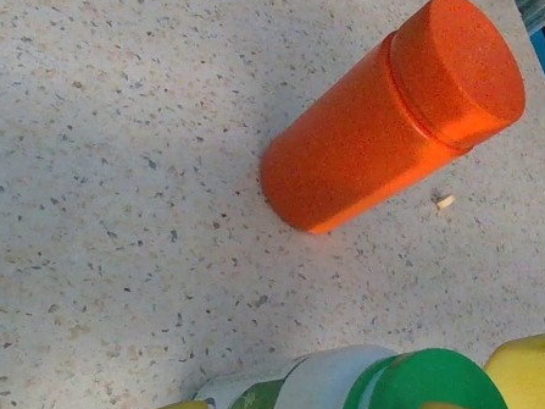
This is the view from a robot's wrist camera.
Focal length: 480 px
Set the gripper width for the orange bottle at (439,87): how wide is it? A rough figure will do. Measured across, the orange bottle at (439,87) comes to 5cm.
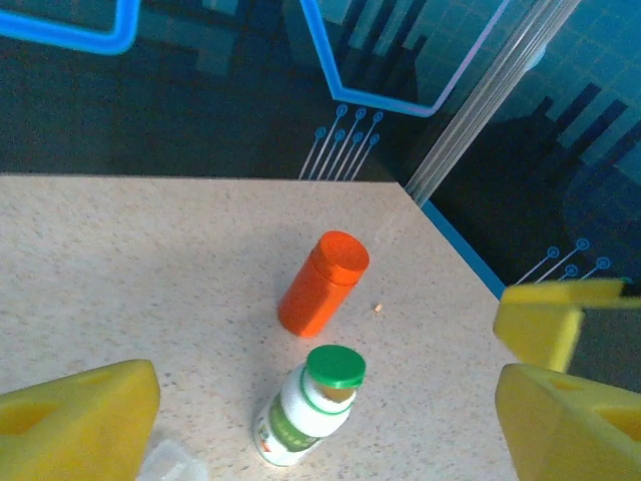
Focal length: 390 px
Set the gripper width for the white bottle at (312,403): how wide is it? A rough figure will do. Measured across, the white bottle at (312,403) comes to 5cm.
